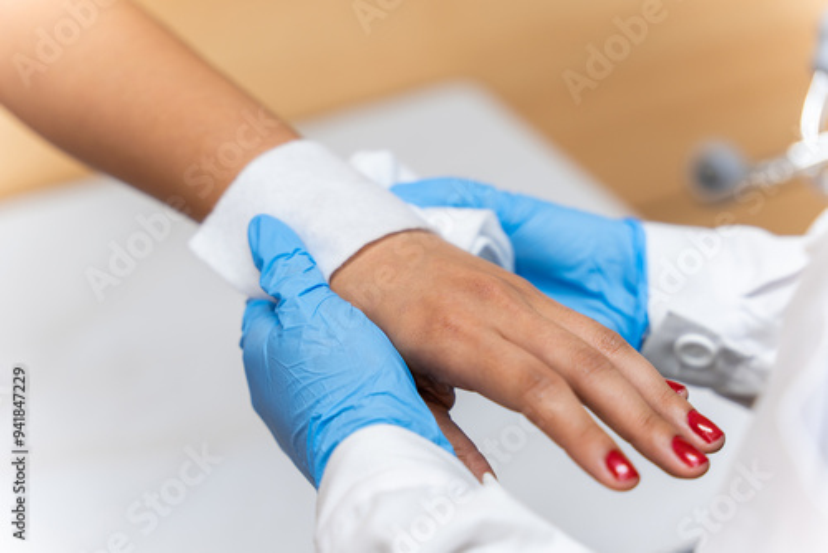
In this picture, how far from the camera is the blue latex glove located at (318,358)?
65.9 cm

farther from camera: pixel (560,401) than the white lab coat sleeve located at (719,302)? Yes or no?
no

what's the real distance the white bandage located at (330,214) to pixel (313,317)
7.8 cm

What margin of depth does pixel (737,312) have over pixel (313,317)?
10.9 cm

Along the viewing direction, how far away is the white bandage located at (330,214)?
73.1 cm

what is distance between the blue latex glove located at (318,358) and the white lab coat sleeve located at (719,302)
25.7 cm

